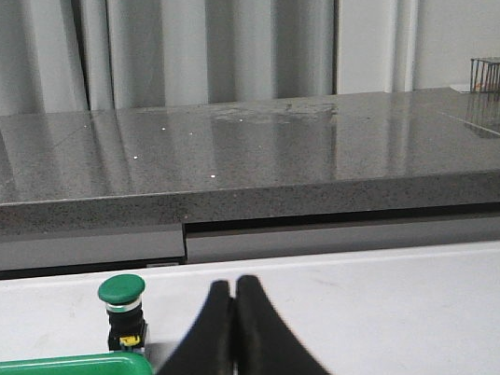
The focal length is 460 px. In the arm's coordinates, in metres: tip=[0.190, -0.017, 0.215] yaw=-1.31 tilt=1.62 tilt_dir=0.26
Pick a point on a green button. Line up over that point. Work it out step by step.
Green button: pixel (124, 288)
Going straight down, the gripper lands: below the image
Error right in the image: about -0.100 m
Error up in the image: about 0.234 m
Image right, in the arm's axes = (cos(yaw), sin(yaw)) = (cos(-1.31), sin(-1.31)) = (0.258, -0.966)
Image up, in the arm's axes = (-sin(yaw), cos(yaw)) = (0.966, 0.258)
Move = error right * image right + error up * image up = -0.100 * (0.258, -0.966) + 0.234 * (0.966, 0.258) = (0.200, 0.157) m
Goal = tip + move = (0.190, -0.017) + (0.200, 0.157) = (0.390, 0.140) m
Distance to move = sqrt(0.200^2 + 0.157^2) = 0.254 m
Lined up before moving (within 0.02 m)? 0.254 >= 0.02, so no
